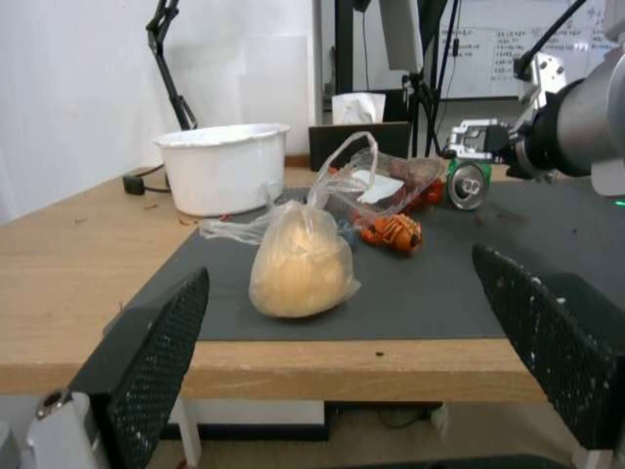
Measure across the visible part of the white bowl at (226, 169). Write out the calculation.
Physical size: about 18.2 cm
Opposite edges: (168, 177), (283, 162)
Apparent size = sqrt((283 - 168)^2 + (177 - 162)^2) = 116 px
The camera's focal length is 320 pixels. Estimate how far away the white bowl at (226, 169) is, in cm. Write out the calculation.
Depth = focal length * physical size / apparent size = 320 * 18.2 / 116 = 50.2 cm
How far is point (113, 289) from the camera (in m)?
0.340
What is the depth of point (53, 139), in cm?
87.5
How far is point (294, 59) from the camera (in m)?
0.743
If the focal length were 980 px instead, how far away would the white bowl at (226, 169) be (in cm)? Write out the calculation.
Depth = focal length * physical size / apparent size = 980 * 18.2 / 116 = 153.8 cm
